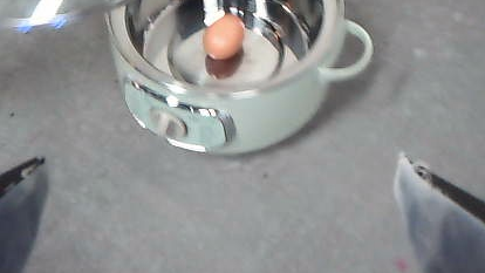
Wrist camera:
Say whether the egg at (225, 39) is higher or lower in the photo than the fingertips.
higher
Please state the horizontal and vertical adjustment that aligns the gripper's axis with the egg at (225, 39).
left: 0.7 cm / down: 10.4 cm
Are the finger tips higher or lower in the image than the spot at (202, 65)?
lower
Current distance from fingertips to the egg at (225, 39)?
44.5 cm
